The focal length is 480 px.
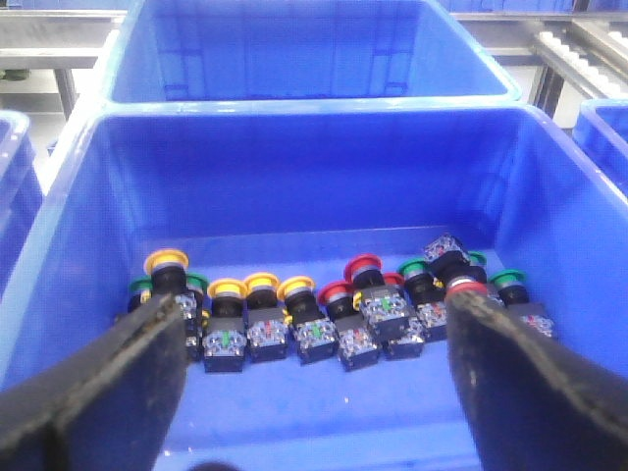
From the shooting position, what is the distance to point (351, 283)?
1.487 ft

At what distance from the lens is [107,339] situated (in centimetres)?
8.4

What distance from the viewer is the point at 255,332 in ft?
1.379

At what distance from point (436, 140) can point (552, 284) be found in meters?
0.174

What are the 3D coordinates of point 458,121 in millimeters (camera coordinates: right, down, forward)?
(142, -91, 476)

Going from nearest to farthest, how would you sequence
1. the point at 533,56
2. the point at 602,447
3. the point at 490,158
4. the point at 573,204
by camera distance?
the point at 602,447 < the point at 573,204 < the point at 490,158 < the point at 533,56

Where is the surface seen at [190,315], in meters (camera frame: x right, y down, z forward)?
(-0.101, 0.083, 0.392)

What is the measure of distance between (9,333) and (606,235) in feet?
1.344

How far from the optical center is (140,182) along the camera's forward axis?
471 mm

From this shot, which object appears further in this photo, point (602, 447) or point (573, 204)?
point (573, 204)

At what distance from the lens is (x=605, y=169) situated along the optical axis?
0.460 metres

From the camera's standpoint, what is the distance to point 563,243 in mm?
429

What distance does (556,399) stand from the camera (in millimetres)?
74

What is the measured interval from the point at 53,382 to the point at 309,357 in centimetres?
37.0

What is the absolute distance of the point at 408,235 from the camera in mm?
559

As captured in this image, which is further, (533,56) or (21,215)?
(533,56)

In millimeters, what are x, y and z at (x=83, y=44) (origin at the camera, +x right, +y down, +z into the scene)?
(-480, -351, 1008)

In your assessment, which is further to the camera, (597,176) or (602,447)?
(597,176)

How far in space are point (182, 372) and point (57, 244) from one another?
25.6 cm

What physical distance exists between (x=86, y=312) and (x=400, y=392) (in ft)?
0.862

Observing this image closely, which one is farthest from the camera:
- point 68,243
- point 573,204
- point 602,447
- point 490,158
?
point 490,158

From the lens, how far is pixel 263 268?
1.668 ft

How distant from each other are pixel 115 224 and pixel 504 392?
42.2 cm
